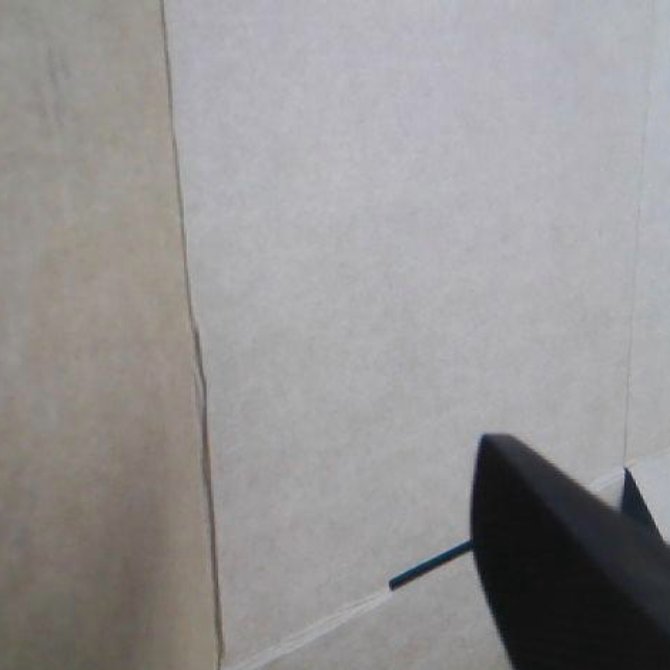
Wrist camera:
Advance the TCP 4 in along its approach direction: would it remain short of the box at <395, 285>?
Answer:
No.
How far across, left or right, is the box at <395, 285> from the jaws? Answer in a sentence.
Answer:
Measured left/right from the fingertips, the box at <395, 285> sits 3 cm right.
